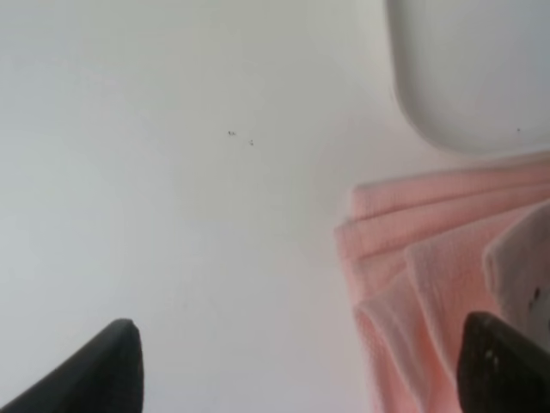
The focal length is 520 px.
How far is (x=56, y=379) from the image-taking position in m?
0.08

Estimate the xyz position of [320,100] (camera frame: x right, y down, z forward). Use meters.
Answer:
(0.019, -0.041, 0.206)

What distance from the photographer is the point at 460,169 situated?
21.0 centimetres

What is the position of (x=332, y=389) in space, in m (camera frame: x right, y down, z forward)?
(0.025, 0.079, 0.223)

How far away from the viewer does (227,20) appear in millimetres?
203

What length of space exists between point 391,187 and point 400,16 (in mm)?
65

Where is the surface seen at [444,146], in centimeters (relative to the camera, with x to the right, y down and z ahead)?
(6.7, -2.2, 20.7)

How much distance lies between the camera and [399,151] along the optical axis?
209mm

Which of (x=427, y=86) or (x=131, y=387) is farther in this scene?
(x=427, y=86)

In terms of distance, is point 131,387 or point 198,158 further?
point 198,158

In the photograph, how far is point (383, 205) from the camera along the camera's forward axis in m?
0.21

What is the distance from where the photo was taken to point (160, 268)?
8.57 inches

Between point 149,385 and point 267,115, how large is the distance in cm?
12.5

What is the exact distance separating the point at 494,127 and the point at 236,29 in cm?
10.8

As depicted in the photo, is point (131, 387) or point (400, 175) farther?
point (400, 175)

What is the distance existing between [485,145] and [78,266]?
0.561 feet

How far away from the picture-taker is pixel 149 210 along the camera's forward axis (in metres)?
0.21

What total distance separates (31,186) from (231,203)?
8.1 cm

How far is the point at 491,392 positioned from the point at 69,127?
178 mm

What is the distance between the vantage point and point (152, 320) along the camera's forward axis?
221mm

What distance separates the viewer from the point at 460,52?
202mm
